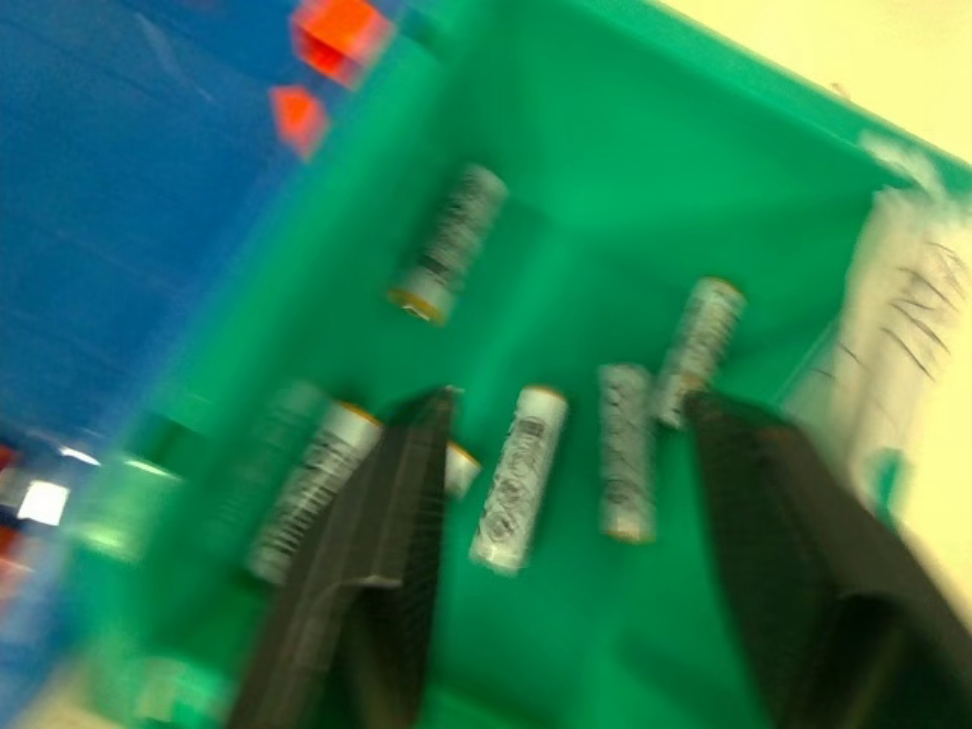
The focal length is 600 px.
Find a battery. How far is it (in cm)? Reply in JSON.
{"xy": [501, 542], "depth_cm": 16.7}
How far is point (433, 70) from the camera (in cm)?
12.0
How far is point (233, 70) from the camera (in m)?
0.189
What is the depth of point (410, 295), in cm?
17.7
